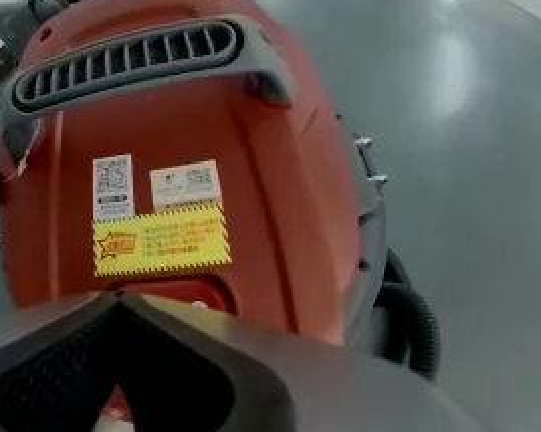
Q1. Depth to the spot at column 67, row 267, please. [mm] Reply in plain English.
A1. About 124 mm.

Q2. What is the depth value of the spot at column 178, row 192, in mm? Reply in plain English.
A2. 141 mm from the camera.

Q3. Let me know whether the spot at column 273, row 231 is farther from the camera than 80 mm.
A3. Yes.

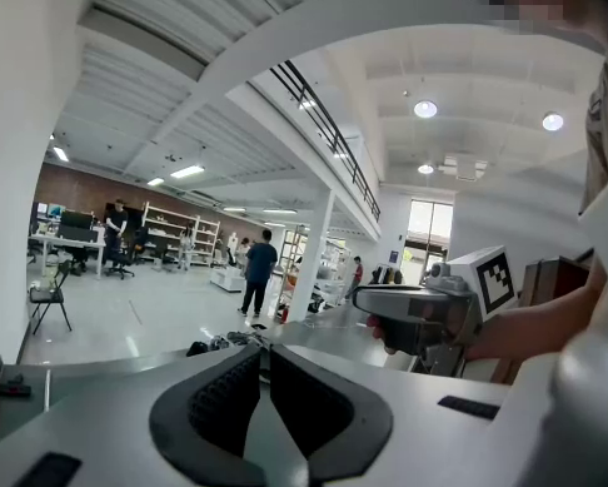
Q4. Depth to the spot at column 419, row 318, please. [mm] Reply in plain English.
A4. About 192 mm.

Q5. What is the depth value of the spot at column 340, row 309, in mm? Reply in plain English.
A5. 4805 mm from the camera.

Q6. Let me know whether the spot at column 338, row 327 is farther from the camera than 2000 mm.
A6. Yes.

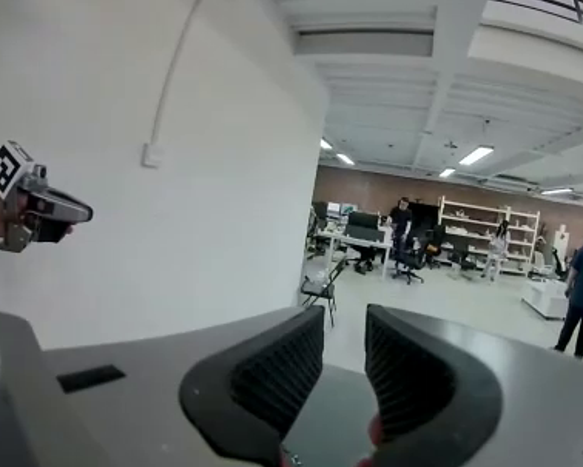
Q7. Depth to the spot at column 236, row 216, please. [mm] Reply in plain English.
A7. About 1617 mm.

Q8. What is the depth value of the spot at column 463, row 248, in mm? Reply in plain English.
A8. 4864 mm from the camera.

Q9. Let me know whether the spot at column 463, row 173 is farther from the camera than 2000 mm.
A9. Yes.

